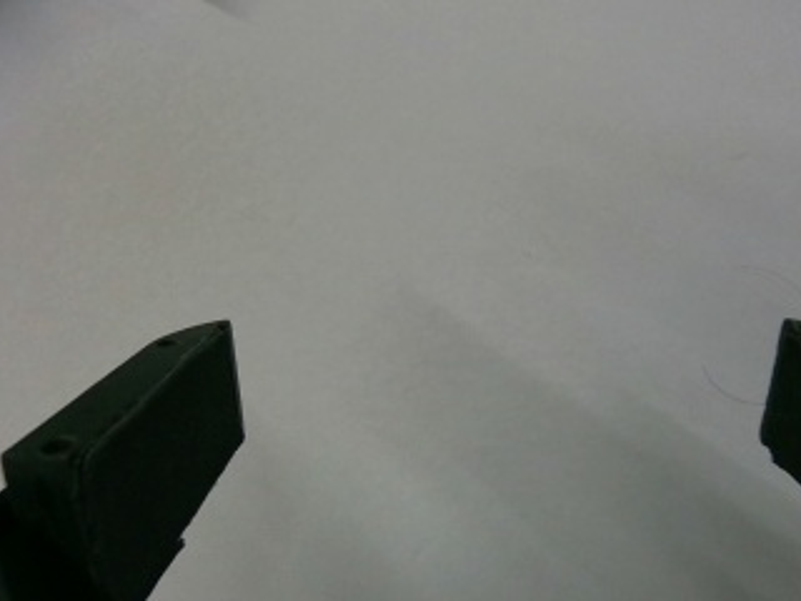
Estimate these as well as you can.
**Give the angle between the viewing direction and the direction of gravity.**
33 degrees

